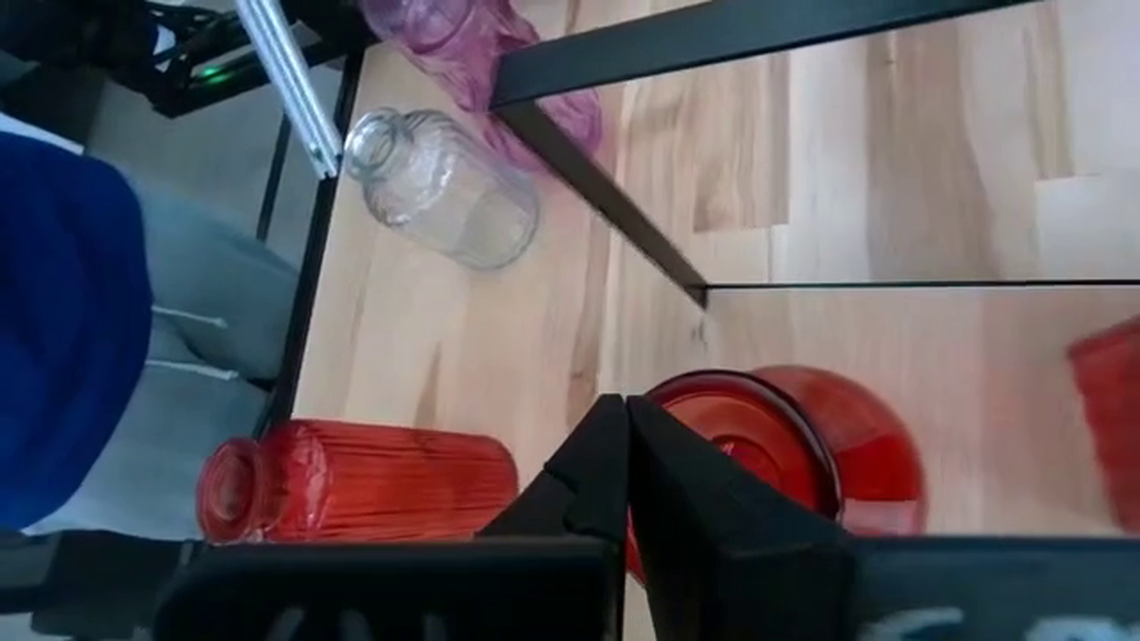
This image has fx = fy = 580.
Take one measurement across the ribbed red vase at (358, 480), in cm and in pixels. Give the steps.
Real span: about 13.5 cm
Edge pixels: (200, 482), (515, 479)
Span in the image = sqrt((515 - 200)^2 + (482 - 479)^2) = 315 px
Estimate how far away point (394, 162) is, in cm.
26.1
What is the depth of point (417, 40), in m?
0.258
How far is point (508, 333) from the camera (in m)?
0.317
